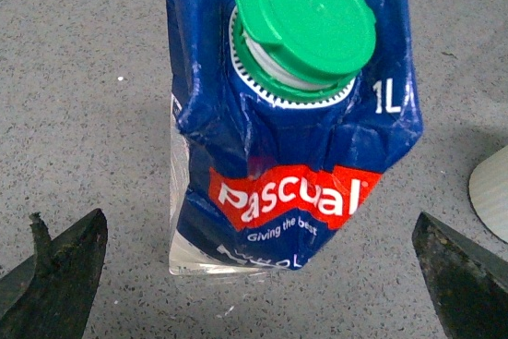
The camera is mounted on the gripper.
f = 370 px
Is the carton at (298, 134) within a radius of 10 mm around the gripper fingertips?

No.

